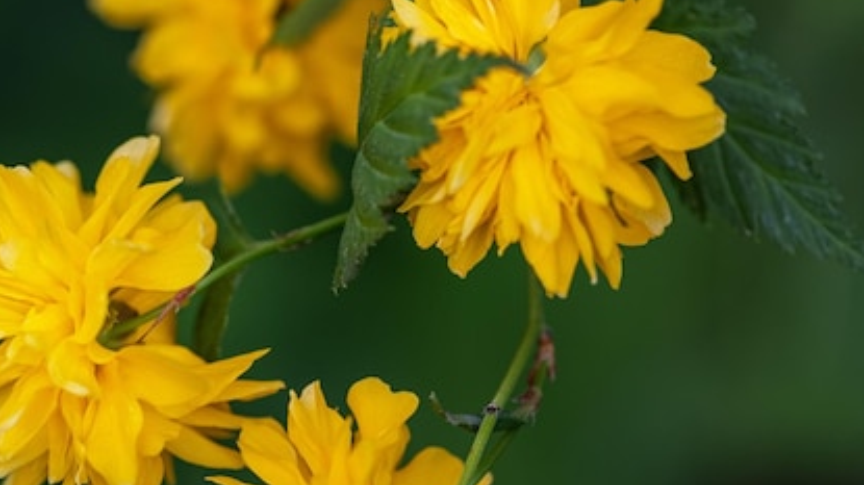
distance camera to the curved stem near <486, 427> (m): 0.25
